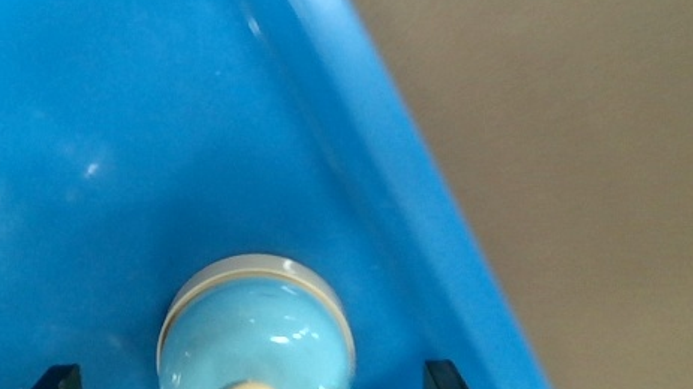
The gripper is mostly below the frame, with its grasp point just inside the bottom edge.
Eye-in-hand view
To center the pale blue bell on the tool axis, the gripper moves 0.001 m right and 0.007 m up.
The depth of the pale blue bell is 0.158 m.
